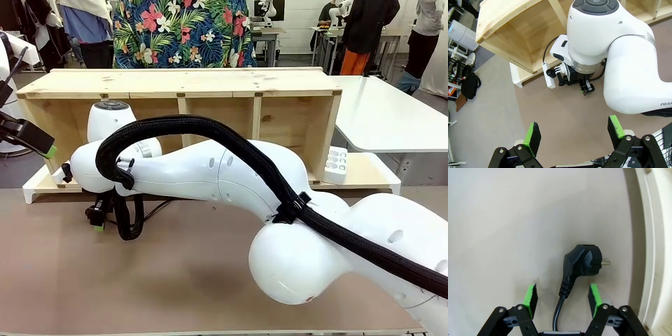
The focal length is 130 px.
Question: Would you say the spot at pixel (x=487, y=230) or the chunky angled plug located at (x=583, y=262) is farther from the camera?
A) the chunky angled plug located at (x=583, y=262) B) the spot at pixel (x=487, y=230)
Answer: B) the spot at pixel (x=487, y=230)

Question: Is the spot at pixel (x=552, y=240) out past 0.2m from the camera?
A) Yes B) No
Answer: B) No

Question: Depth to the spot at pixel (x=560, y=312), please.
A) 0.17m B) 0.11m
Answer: A) 0.17m

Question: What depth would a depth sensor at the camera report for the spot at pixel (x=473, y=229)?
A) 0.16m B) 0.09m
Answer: A) 0.16m

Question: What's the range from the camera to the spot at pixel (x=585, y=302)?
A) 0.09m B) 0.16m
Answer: B) 0.16m

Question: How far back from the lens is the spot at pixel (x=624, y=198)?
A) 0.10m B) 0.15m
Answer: B) 0.15m

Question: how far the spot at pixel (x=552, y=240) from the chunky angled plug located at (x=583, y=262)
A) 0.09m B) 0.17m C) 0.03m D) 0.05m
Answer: D) 0.05m

